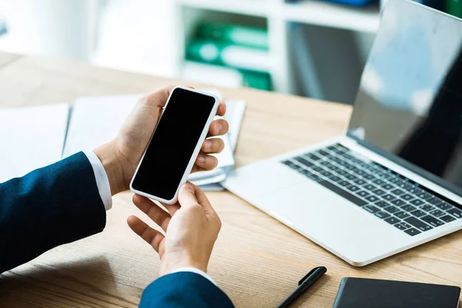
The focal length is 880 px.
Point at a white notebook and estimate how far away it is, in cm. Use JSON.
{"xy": [96, 122], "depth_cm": 141.3}
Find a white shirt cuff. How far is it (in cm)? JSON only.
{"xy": [101, 179], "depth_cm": 118.2}
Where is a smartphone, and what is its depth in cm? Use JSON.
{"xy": [175, 145], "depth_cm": 117.6}
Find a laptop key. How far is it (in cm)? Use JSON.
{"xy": [343, 193], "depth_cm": 123.4}
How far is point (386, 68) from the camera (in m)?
1.294
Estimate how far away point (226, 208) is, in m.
1.225
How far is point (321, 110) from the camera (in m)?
1.500
